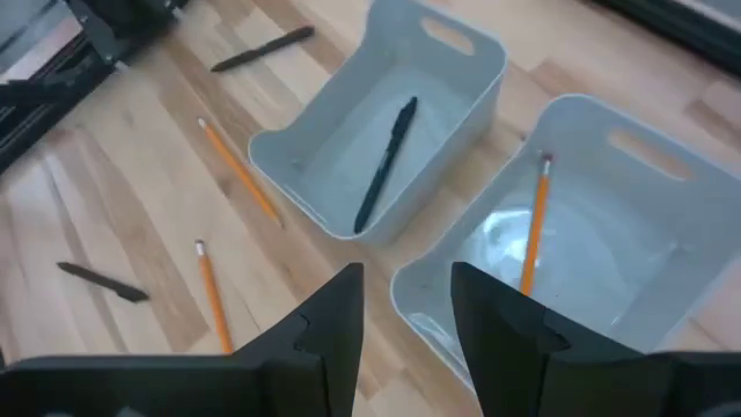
Operator: If the gripper stays perfectly still, does the thin orange wooden pencil at pixel column 206, row 271 have to move to the right to line up with it?
Robot: Yes
Operator: To get the thin orange wooden pencil at pixel column 206, row 271 over to the black pen at pixel column 408, row 111, would it have to go right or left in the image?
Robot: right
Operator: Vertical direction only, in the image: which way is the thin orange wooden pencil at pixel column 206, row 271 from the black pen at pixel column 408, row 111, up or down?
Robot: down
Operator: Can you tell me whether moving the gripper 8.8 inches forward would bring its fingertips beyond the black pen at pixel column 408, row 111?
Robot: No
